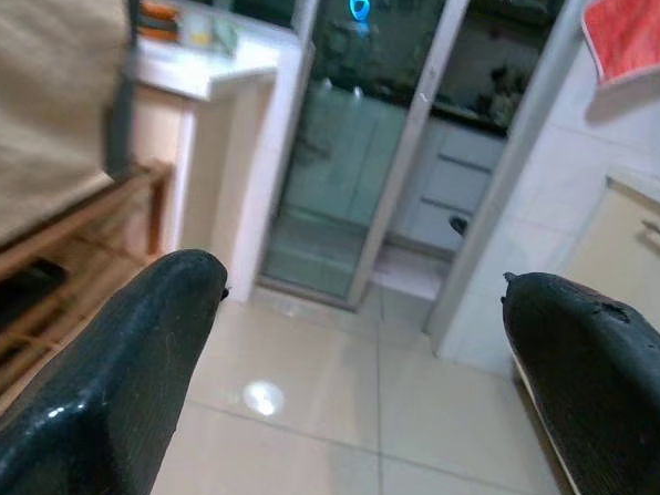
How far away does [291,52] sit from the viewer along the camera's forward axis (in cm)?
112.1

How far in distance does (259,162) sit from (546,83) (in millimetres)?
783

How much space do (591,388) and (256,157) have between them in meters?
1.197

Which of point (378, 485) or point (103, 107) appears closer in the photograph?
point (103, 107)

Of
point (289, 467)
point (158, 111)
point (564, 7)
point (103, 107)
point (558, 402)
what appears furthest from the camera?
point (564, 7)

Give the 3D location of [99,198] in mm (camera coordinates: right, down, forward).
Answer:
(-311, -65, 597)

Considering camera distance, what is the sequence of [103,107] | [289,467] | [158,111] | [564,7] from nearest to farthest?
[103,107]
[158,111]
[289,467]
[564,7]

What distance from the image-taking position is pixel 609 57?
1.010 meters

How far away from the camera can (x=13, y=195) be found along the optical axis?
43.4cm

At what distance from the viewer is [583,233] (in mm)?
1198

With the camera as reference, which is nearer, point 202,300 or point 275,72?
point 202,300

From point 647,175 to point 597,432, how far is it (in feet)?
4.269

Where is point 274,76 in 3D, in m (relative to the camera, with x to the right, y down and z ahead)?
(-0.140, -0.424, 1.107)

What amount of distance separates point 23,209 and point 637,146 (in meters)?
1.268

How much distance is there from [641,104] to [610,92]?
7.9 cm

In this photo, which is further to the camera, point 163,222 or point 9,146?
point 163,222

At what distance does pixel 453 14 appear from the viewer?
1.183 metres

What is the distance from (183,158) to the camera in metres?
0.791

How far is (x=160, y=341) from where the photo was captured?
7.1 cm

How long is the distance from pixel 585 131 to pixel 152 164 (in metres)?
1.010

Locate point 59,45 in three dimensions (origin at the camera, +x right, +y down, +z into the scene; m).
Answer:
(-0.264, -0.196, 0.429)

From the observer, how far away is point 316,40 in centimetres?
122.7

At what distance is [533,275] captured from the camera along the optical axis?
93 millimetres
